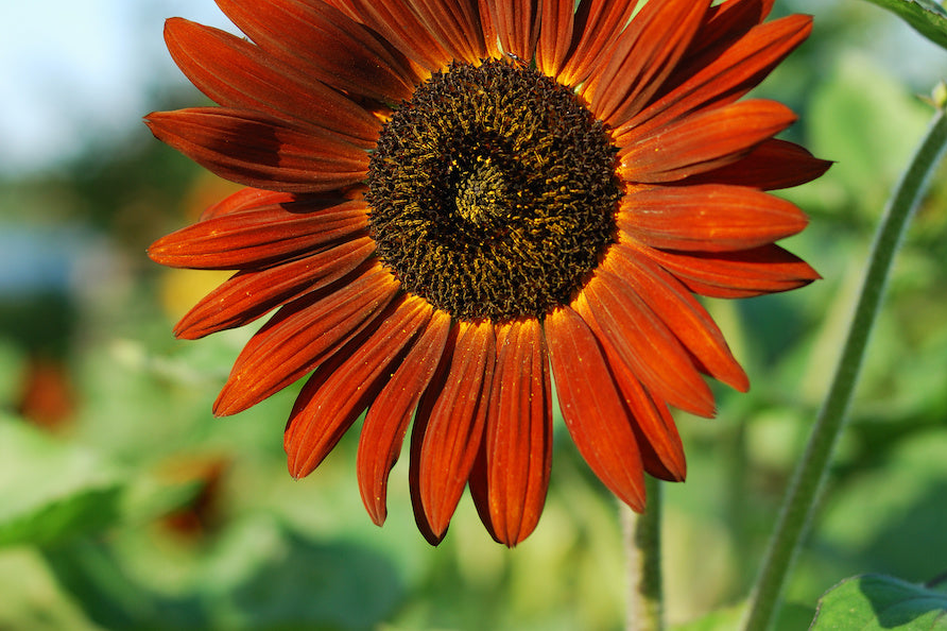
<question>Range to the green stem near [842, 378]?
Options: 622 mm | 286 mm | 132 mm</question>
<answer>286 mm</answer>
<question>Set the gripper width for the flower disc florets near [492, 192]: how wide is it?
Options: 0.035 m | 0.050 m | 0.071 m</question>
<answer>0.050 m</answer>
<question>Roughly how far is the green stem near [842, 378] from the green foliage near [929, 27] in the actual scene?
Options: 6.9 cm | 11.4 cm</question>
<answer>6.9 cm</answer>
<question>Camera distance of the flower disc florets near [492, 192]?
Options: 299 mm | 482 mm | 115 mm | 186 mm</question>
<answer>299 mm</answer>
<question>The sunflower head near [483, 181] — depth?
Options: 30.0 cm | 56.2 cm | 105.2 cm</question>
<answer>30.0 cm</answer>
